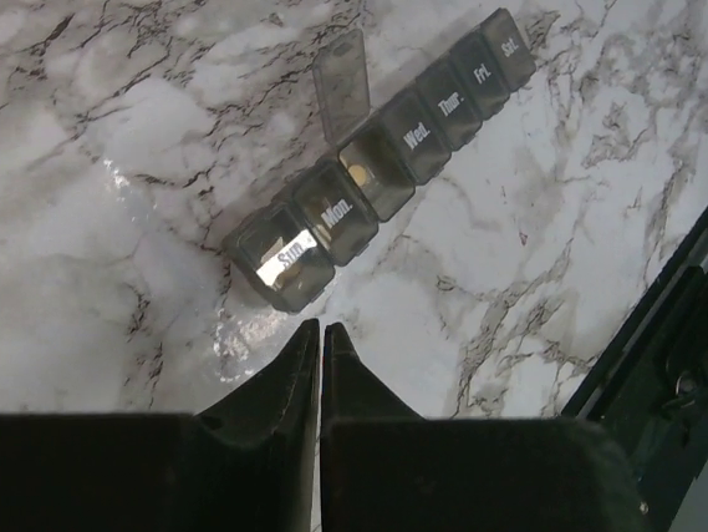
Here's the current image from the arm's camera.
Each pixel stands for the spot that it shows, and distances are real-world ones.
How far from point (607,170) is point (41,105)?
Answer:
0.339 m.
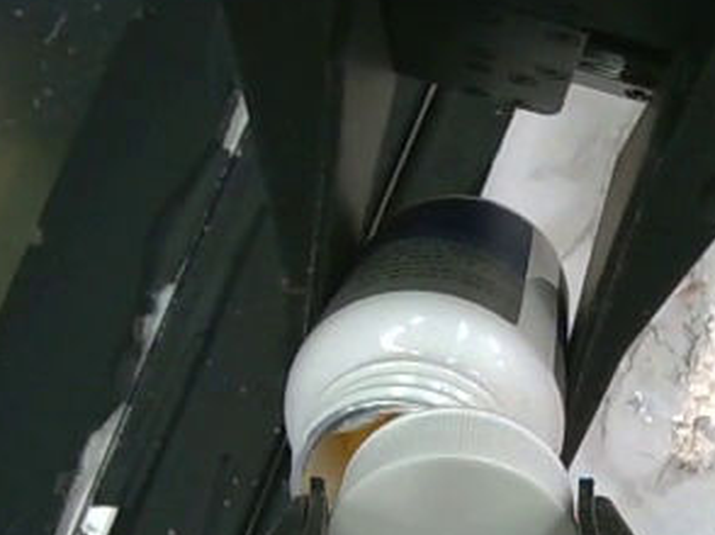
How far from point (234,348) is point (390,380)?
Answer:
0.238 m.
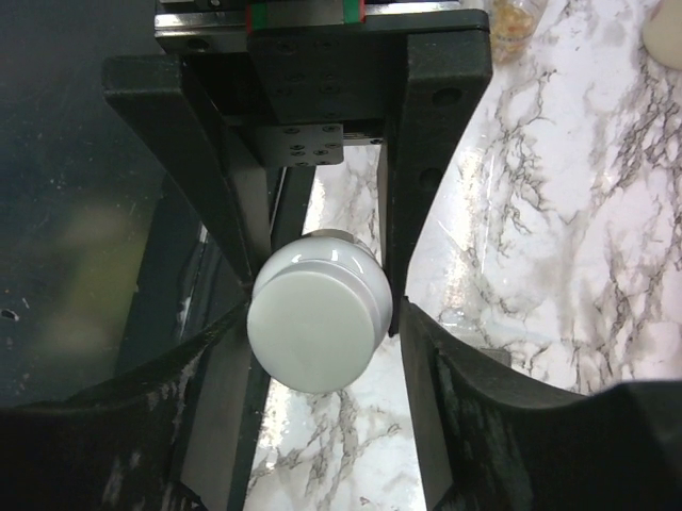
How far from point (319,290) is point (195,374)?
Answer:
0.041 m.
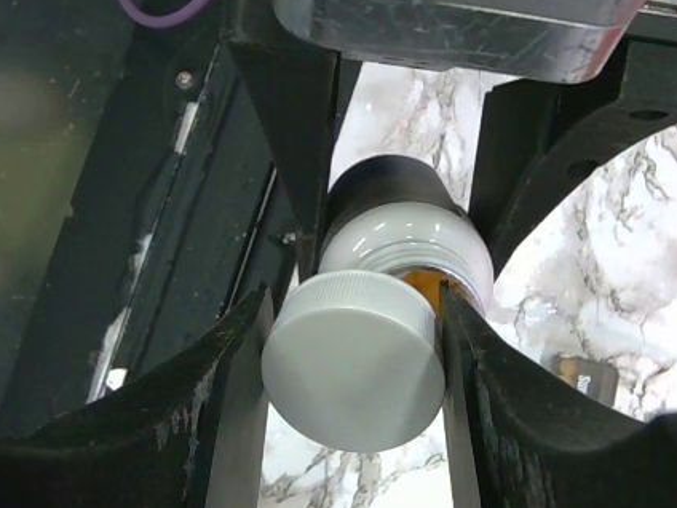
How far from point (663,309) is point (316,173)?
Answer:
0.309 m.
